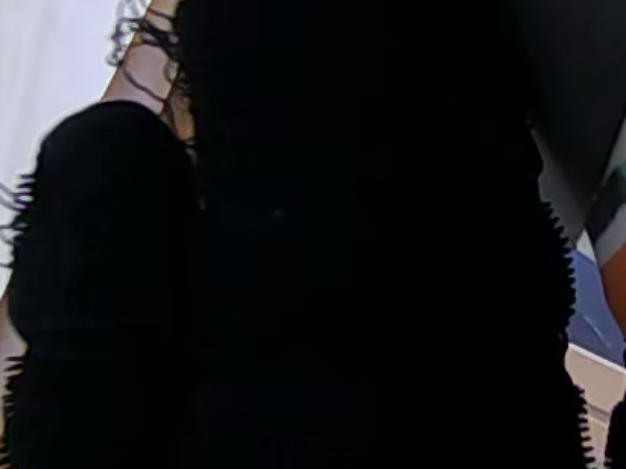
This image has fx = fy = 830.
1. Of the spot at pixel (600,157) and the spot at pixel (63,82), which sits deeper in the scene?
I'd go with the spot at pixel (63,82).
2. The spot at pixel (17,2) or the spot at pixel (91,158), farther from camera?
Looks like the spot at pixel (17,2).
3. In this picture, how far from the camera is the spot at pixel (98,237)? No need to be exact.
10 centimetres from the camera.
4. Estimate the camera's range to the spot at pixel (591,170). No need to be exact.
Around 9 centimetres.
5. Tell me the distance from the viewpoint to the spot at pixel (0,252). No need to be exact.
Roughly 42 centimetres.
